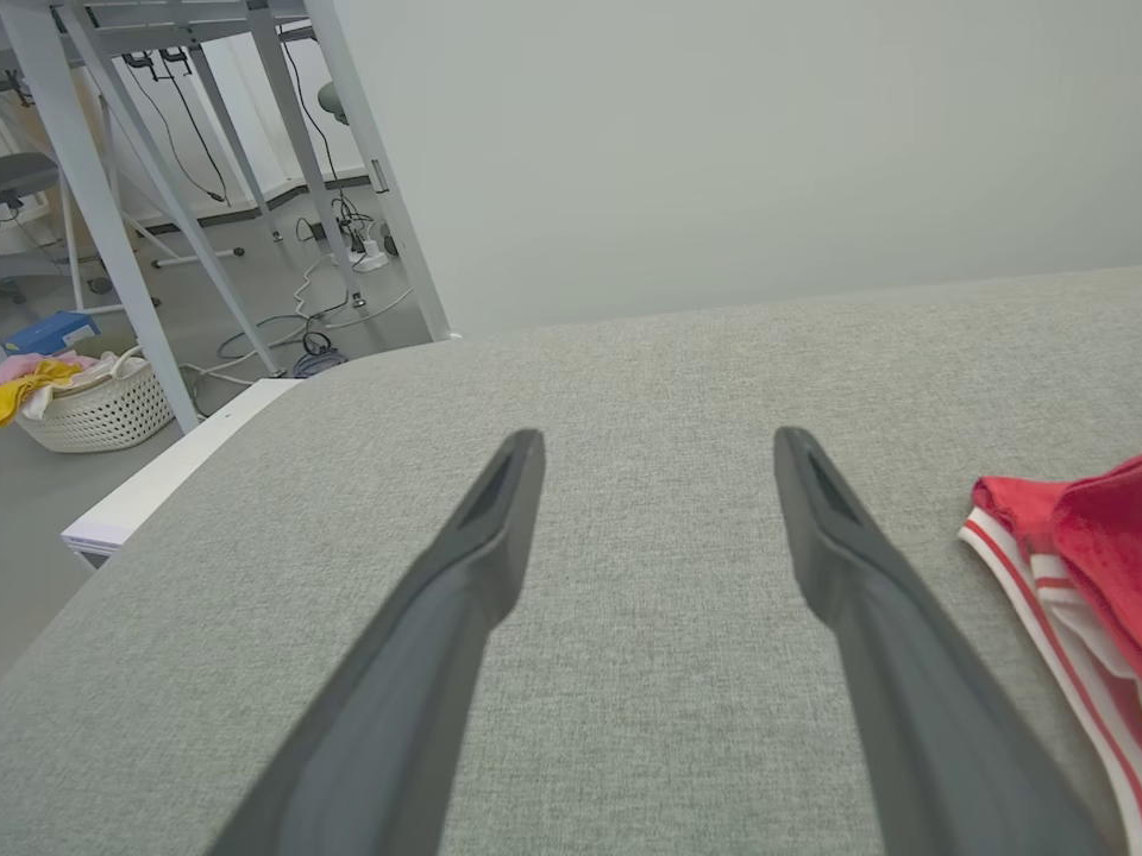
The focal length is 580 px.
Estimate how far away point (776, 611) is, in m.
0.21
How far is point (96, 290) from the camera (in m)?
2.10
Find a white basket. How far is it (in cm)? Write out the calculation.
Position in the image: (108, 417)
Opposite edges: (81, 390), (115, 449)
Size in pixels = sqrt((115 - 81)^2 + (449 - 390)^2) = 68 px
True size ≈ 12.7 cm
Depth = focal length * true size / size in pixels = 580 * 12.7 / 68 = 108.3 cm
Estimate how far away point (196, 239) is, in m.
1.14
